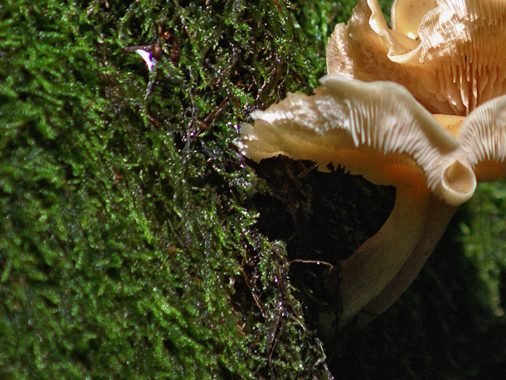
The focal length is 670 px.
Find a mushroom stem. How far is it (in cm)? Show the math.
Pixel: (380, 258)
Edge pixels: (327, 333), (428, 190)
Size in the image = sqrt((428 - 327)**2 + (333 - 190)**2) = 175 px
Actual size ~ 3.8 cm
Distance from the camera = focal length * actual size / size in the image = 670 * 3.8 / 175 = 14.5 cm
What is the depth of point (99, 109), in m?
0.129
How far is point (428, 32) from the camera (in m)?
0.137
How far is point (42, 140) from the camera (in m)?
0.125
